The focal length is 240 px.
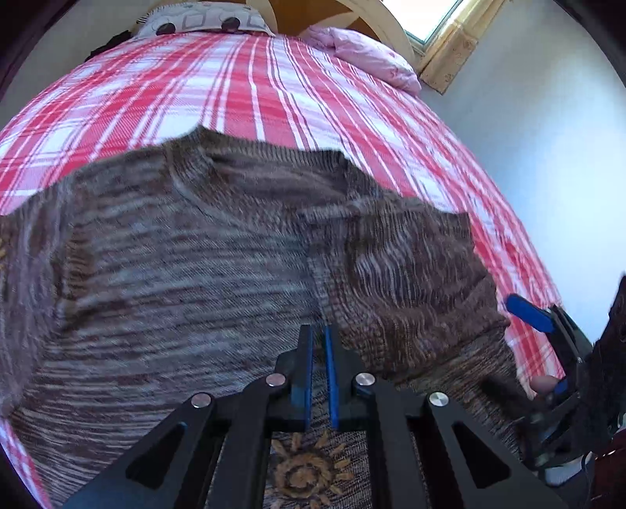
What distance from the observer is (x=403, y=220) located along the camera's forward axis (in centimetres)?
19.1

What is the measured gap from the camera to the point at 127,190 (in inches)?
4.49

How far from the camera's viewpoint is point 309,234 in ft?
0.493

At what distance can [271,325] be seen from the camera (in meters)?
0.122

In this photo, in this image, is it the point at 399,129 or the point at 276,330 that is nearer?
the point at 276,330

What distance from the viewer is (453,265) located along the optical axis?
196 millimetres

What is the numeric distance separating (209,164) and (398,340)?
173mm

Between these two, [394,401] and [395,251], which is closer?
[394,401]

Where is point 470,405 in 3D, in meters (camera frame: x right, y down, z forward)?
(0.123, 0.108, 0.139)

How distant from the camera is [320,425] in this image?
10.5 centimetres

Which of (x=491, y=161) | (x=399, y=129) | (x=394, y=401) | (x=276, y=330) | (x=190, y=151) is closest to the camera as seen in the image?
(x=394, y=401)

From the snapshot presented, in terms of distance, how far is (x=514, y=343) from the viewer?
21.0cm

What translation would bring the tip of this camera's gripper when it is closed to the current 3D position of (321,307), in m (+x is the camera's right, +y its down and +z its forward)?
(0.004, -0.013, 0.006)

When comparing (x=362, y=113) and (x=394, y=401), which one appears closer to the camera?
(x=394, y=401)

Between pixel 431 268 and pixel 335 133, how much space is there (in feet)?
0.671

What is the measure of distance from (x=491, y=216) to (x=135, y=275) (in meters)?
0.576

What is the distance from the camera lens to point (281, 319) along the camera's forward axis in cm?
12.5

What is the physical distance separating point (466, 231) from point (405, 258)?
132mm

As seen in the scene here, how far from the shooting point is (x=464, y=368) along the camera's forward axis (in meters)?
0.158

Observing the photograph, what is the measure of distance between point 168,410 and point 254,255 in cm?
9.6

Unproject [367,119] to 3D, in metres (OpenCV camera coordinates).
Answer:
(0.096, -0.275, 0.375)

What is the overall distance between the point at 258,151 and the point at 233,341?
15.2cm

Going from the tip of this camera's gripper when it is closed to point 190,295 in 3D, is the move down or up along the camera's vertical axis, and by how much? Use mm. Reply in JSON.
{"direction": "up", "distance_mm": 22}

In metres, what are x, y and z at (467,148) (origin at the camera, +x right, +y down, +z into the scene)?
(0.652, -0.515, 0.787)

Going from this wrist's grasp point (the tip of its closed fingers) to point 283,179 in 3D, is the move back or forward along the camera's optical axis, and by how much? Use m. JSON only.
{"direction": "forward", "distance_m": 0.039}

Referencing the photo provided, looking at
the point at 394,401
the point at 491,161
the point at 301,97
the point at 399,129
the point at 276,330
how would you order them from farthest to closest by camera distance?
the point at 491,161
the point at 399,129
the point at 301,97
the point at 276,330
the point at 394,401

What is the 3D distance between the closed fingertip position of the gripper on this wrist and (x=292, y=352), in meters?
0.034
